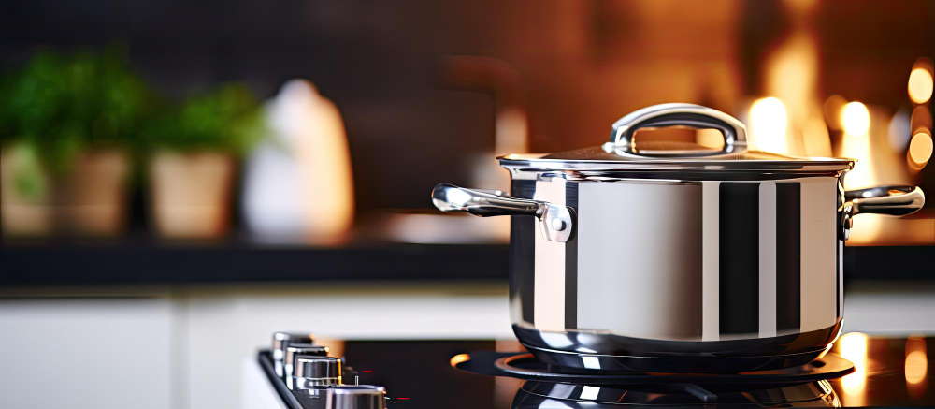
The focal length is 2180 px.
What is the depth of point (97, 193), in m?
3.77
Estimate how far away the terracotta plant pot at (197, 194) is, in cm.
382.2
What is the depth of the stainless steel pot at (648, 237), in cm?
143.0
